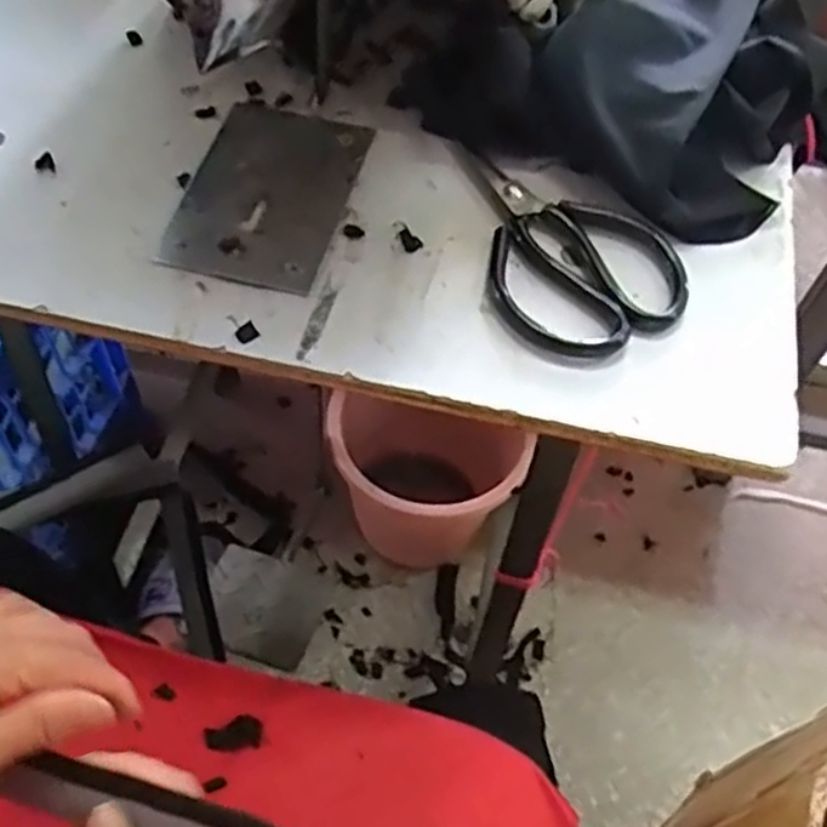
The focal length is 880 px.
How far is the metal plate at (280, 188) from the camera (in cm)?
52.2
